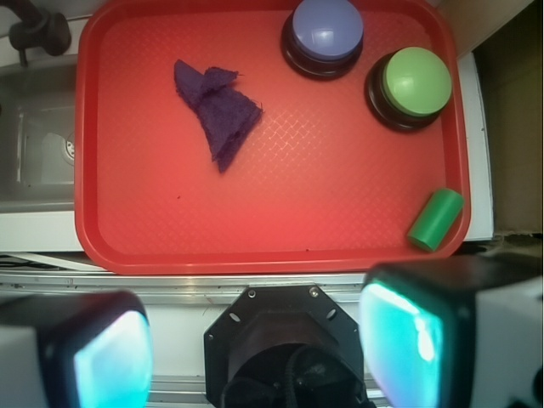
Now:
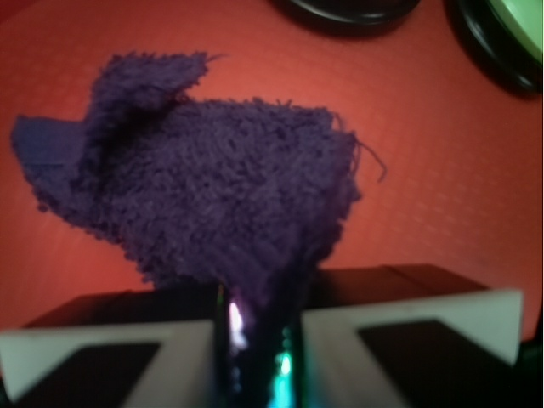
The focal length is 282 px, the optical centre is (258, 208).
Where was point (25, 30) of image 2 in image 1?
[175, 26]
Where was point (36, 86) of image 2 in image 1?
[174, 54]
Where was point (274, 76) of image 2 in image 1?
[270, 85]
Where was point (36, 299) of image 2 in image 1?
[145, 135]
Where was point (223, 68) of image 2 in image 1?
[250, 74]
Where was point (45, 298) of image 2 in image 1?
[149, 136]
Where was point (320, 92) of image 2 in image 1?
[286, 97]
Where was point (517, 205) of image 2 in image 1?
[361, 178]
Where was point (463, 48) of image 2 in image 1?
[367, 99]
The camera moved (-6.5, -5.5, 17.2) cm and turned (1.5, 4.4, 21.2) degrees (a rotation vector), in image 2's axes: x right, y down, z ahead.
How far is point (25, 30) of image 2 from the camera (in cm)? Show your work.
Same point in image 1: (175, 26)
Lens distortion: too large to triangulate
Depth ≈ 12.1 cm
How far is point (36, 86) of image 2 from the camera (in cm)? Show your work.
Same point in image 1: (174, 54)
Lens distortion: too large to triangulate
Depth ≈ 11.9 cm
